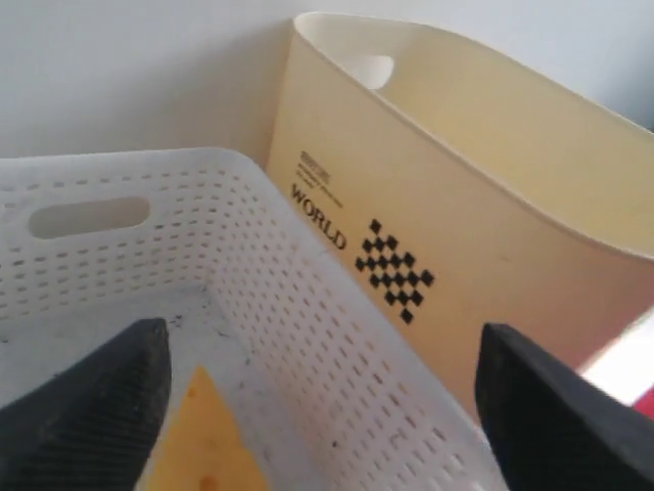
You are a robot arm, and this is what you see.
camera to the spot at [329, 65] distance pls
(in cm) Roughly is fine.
Around 25 cm.
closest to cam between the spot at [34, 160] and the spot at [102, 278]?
The spot at [34, 160].
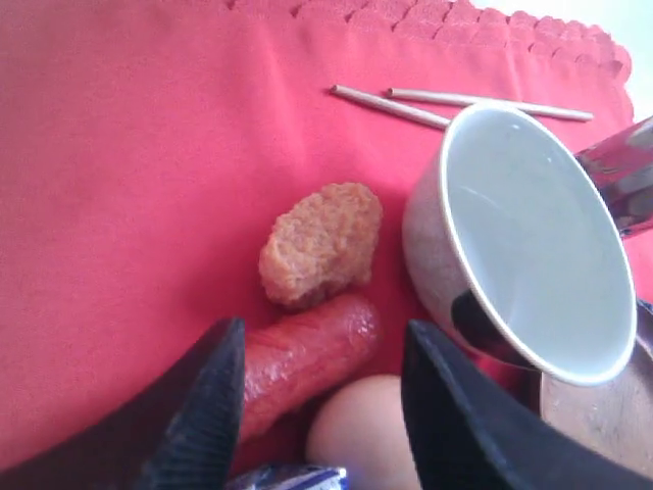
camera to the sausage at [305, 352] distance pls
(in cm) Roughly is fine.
Around 16 cm.
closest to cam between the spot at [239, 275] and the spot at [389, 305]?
The spot at [239, 275].
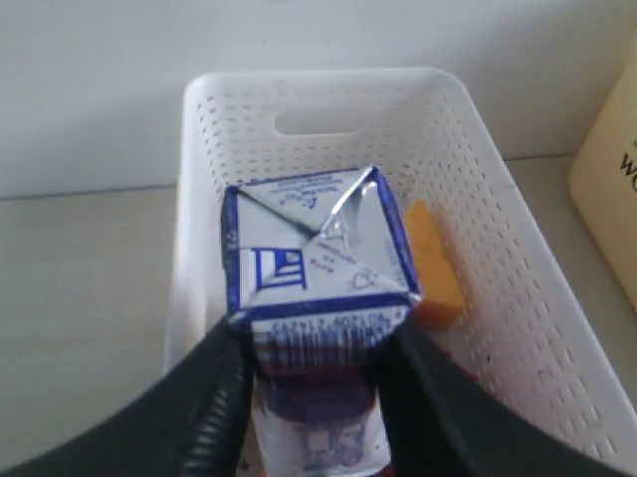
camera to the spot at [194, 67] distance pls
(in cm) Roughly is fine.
Around 26 cm.
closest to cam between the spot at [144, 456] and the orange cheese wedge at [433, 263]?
The spot at [144, 456].
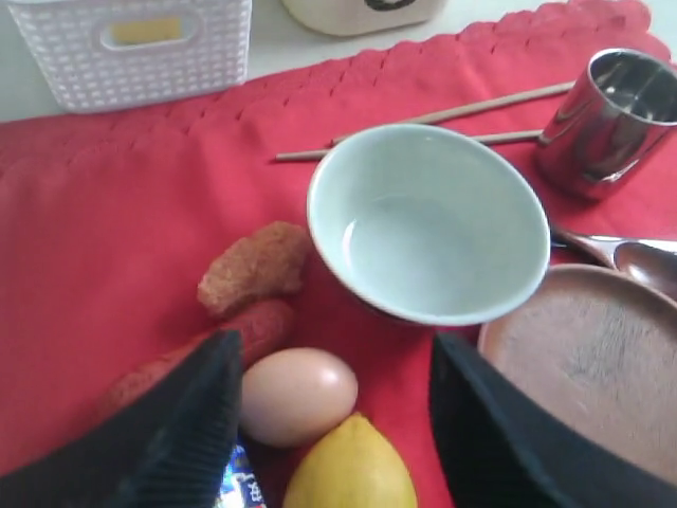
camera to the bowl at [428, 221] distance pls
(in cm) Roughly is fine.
Around 32 cm.
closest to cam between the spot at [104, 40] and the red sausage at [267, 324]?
The red sausage at [267, 324].
